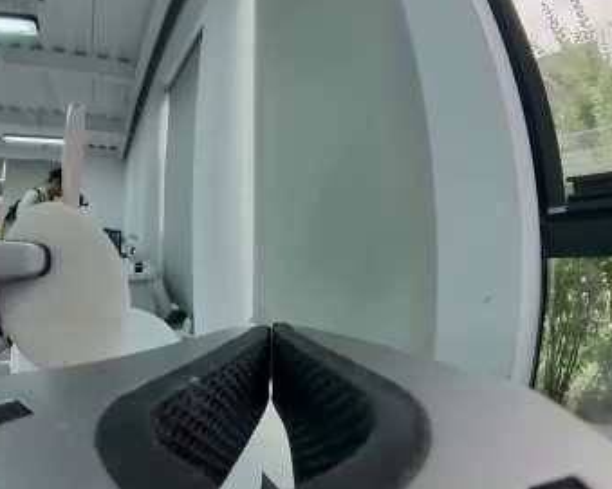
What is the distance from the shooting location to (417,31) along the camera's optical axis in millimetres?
329

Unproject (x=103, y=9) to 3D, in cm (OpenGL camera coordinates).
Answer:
(-204.9, 235.0, -166.9)

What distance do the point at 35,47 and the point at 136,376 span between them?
4.44 meters

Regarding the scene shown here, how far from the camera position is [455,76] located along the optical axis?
0.30m

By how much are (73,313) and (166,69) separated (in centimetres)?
321.7

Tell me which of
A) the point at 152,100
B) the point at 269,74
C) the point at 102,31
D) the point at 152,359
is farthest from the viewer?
the point at 152,100

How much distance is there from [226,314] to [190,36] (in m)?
2.27

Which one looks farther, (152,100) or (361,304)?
(152,100)

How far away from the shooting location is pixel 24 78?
7.242 feet

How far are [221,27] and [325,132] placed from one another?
3.170 feet

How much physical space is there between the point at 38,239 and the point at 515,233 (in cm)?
45.1

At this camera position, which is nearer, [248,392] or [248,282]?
[248,392]

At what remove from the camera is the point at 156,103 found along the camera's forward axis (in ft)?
8.98

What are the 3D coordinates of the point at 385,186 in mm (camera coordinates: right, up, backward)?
(195, 136, -651)

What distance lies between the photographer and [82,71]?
2.32 meters

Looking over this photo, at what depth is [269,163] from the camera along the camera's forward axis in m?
1.04

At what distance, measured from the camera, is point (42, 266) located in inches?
5.87

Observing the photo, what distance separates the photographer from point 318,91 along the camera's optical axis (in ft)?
2.61

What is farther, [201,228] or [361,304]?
[201,228]

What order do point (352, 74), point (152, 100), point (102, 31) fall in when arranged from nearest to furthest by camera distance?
point (352, 74) → point (102, 31) → point (152, 100)

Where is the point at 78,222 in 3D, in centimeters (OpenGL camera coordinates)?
(-17.6, 1.0, -17.1)

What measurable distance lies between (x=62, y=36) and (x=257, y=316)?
3.82 metres

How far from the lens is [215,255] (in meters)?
1.10
